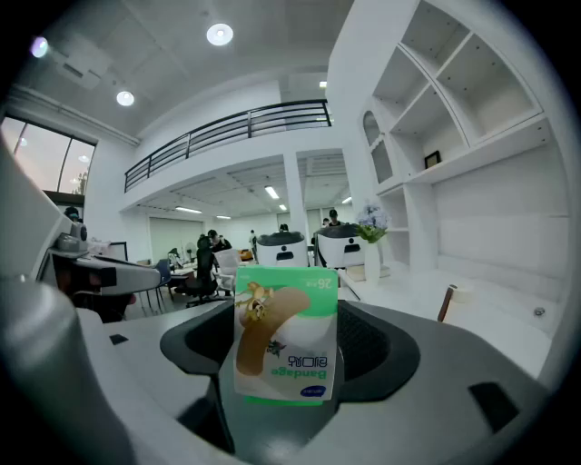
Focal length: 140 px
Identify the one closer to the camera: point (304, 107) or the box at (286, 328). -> box at (286, 328)
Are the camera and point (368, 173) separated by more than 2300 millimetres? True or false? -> false
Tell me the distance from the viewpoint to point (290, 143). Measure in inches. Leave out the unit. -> 80.7
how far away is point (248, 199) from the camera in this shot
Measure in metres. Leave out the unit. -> 4.561
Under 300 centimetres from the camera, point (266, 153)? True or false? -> true
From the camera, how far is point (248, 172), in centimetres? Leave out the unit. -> 297.0
